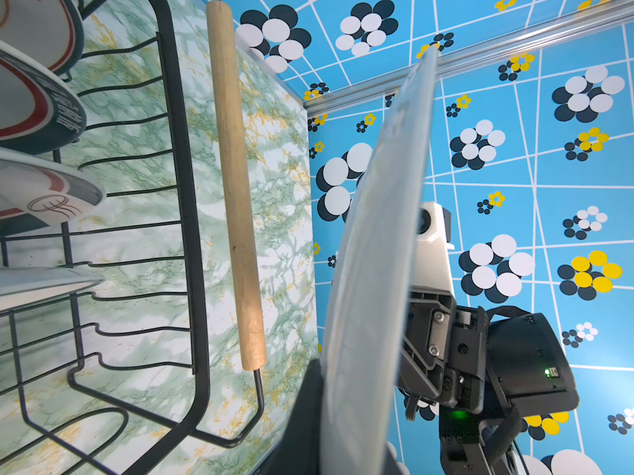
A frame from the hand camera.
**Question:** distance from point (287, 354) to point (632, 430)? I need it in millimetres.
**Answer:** Roughly 652 mm.

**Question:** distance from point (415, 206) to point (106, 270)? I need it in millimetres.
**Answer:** Roughly 340 mm.

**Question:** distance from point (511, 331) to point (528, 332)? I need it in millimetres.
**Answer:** Roughly 12 mm.

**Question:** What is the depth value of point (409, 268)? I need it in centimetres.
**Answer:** Roughly 6.1 cm.

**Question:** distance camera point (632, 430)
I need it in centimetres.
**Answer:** Roughly 47.4 cm.

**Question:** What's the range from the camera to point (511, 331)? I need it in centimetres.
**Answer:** Roughly 22.6 cm.

